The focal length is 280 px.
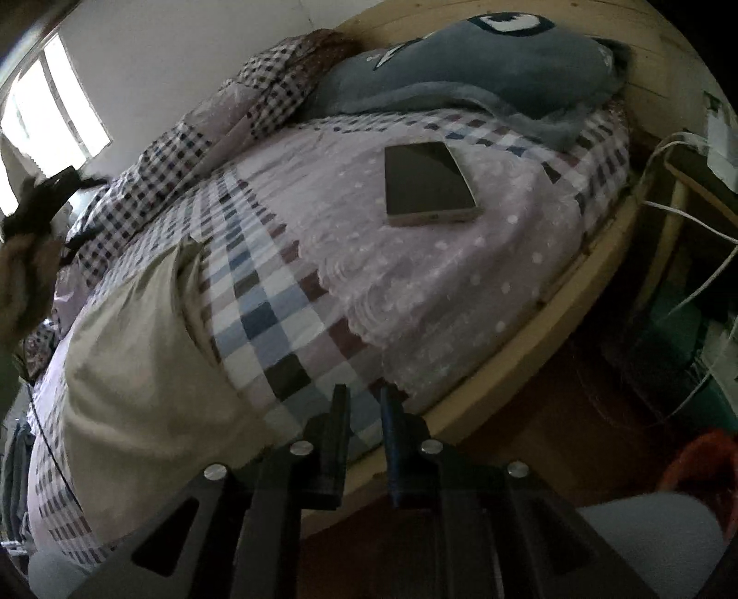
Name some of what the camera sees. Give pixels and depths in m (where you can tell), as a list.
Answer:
- lilac dotted sheet (438,295): 0.191 m
- dark phone (429,182): 0.241 m
- grey plush cushion (485,69)

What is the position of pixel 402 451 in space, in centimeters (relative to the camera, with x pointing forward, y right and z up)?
(7.5, 1.1, -3.8)

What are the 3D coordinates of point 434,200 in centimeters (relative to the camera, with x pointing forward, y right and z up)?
(22.5, 6.1, 10.4)

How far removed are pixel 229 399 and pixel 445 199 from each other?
0.234 metres

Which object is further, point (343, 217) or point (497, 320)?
point (343, 217)

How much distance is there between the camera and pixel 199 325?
22.4 centimetres

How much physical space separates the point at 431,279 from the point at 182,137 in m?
0.992

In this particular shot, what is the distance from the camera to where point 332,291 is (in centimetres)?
20.9

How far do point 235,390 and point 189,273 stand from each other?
17.9 cm

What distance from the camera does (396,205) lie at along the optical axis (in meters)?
0.233

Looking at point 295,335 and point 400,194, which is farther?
point 400,194

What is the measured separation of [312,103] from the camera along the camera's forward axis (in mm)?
800

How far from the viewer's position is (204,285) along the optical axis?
0.267 metres

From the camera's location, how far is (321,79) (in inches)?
29.48

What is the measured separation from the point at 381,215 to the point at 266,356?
6.22 inches

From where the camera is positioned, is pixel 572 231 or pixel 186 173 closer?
pixel 572 231

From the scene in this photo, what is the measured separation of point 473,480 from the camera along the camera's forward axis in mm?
61

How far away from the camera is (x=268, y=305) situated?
0.711ft
